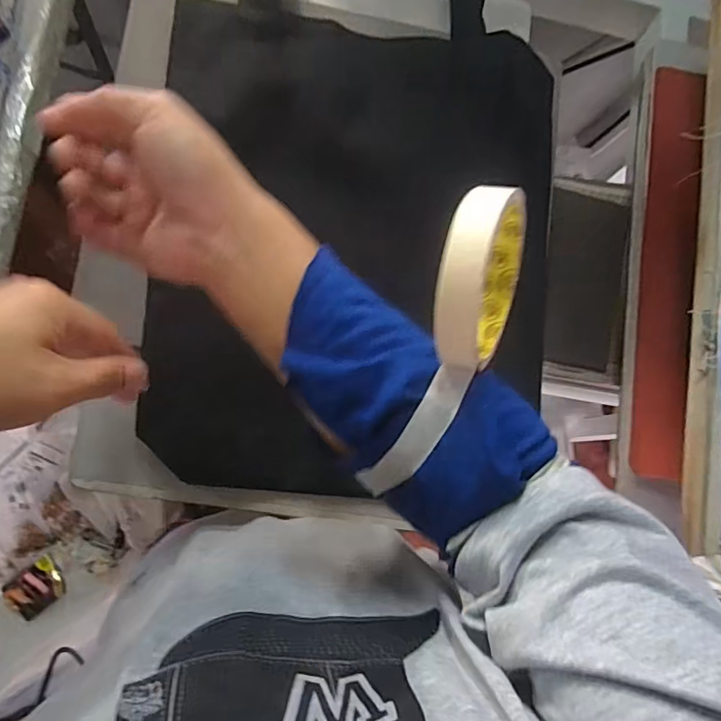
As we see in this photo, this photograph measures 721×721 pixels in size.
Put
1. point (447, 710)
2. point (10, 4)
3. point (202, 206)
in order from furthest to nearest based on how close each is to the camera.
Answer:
1. point (10, 4)
2. point (202, 206)
3. point (447, 710)

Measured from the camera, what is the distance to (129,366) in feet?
0.975

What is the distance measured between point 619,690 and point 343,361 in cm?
18.2

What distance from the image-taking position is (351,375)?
0.271m

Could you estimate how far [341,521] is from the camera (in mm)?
436

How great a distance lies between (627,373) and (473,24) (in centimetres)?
40.8

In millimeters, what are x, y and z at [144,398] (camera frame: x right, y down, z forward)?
(-202, 37, 462)

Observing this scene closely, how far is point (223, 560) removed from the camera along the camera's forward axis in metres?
0.361

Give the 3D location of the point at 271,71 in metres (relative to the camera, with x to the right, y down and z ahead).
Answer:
(-0.089, -0.276, 0.522)

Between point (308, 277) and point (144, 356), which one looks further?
point (144, 356)

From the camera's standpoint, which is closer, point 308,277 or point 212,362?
point 308,277

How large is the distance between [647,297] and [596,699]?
498 millimetres

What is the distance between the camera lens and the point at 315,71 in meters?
0.522

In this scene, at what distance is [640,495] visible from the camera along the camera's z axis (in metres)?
0.532

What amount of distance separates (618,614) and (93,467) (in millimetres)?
432

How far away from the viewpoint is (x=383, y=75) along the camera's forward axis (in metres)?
0.541

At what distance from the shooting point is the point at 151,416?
0.464 meters

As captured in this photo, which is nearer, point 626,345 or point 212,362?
point 212,362

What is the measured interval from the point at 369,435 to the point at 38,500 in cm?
91.1

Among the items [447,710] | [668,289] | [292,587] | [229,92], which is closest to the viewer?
[447,710]

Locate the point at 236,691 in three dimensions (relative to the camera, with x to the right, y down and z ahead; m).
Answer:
(-0.057, 0.152, 0.219)

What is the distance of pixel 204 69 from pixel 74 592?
864 mm

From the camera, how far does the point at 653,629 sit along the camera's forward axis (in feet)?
0.638
